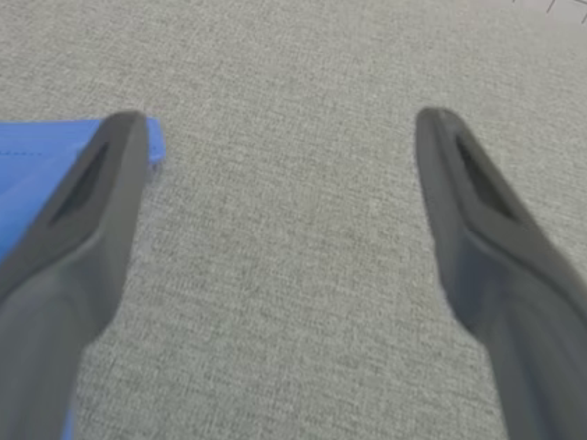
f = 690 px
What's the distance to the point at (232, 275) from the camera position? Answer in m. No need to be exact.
0.21 m
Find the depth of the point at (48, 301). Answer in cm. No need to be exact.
8 cm
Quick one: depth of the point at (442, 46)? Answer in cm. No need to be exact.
34 cm
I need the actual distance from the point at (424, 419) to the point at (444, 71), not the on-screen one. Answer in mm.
174 mm
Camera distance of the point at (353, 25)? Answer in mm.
332 mm
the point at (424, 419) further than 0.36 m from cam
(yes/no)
No
